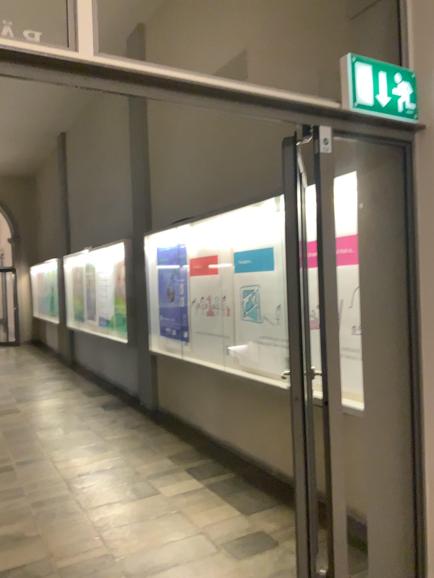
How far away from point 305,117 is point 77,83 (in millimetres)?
795

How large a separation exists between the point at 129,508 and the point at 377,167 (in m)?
2.76

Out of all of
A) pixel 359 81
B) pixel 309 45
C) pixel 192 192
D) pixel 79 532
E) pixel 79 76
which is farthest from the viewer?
pixel 192 192

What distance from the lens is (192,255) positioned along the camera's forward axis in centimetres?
496

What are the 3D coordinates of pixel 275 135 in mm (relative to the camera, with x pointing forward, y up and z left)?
(3803, 1160, -470)

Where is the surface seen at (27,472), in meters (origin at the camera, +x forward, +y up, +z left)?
(4.06, -1.59, 1.59)

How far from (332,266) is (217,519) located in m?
2.22

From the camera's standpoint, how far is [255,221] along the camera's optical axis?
3.95m

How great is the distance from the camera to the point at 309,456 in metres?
1.82

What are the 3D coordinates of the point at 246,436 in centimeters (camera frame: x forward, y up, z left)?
(423, -134, -27)

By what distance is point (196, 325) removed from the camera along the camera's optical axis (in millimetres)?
4922

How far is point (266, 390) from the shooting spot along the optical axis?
388 centimetres

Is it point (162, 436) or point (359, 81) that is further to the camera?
point (162, 436)

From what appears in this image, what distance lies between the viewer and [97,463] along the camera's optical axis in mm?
4234

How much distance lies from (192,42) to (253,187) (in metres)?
2.02

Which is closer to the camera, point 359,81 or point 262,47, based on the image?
point 359,81

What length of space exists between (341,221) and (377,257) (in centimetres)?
81

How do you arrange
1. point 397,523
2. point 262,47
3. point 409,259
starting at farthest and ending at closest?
point 262,47 → point 397,523 → point 409,259

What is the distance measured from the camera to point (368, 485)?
2242mm

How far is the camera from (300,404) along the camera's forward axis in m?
1.87

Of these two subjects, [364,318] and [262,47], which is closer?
[364,318]

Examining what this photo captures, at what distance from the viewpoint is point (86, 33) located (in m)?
1.32

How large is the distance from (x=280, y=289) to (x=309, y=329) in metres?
1.34
